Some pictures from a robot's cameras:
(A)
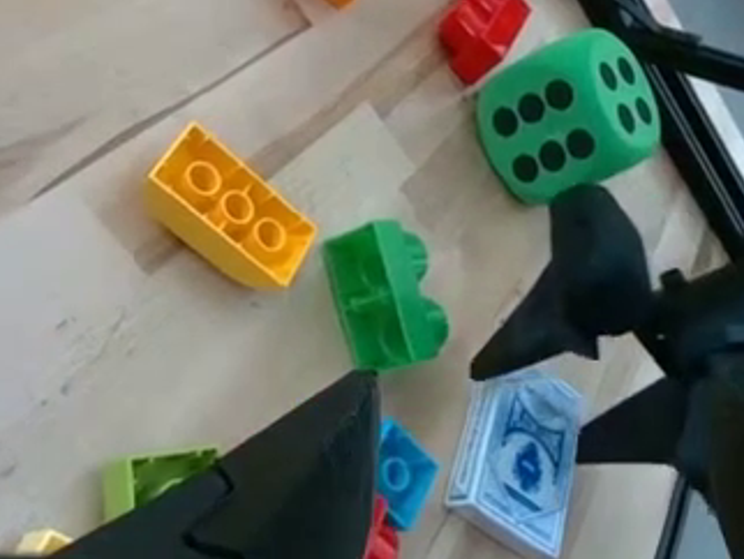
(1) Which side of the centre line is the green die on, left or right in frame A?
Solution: Right
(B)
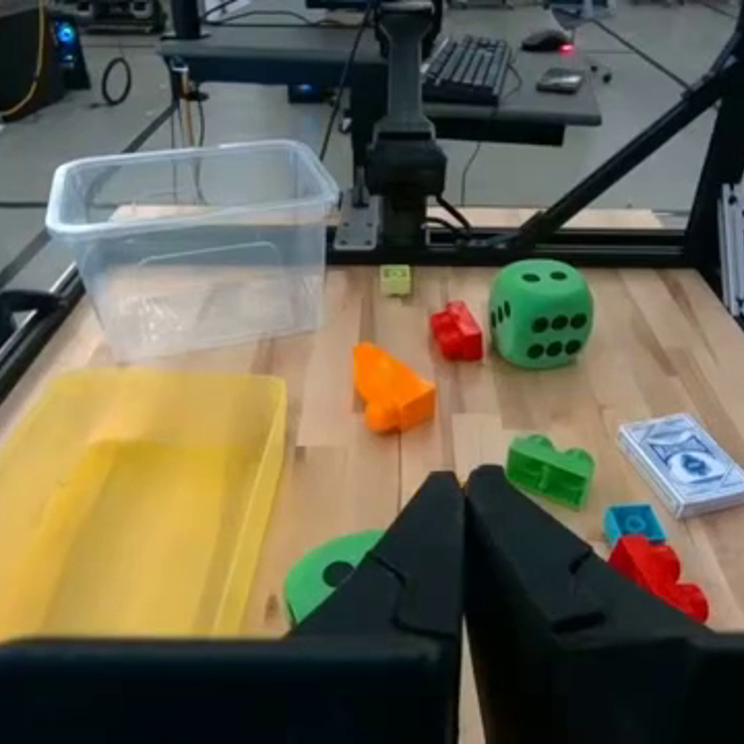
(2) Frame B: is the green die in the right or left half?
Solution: Right
